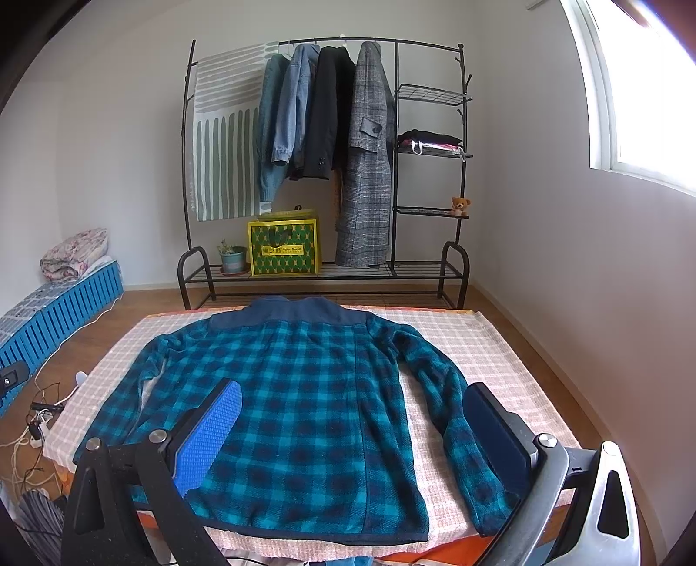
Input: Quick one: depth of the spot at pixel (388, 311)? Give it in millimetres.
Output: Approx. 800 millimetres.
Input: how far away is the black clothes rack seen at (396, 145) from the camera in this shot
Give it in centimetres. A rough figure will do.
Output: Approx. 105 centimetres.
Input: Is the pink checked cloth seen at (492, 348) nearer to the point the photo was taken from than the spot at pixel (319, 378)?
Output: No.
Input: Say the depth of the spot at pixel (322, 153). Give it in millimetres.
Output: Approx. 890 millimetres.
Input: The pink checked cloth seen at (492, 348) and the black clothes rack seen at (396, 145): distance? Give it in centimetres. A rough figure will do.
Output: Approx. 95 centimetres.
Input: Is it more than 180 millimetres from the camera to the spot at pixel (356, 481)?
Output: Yes.
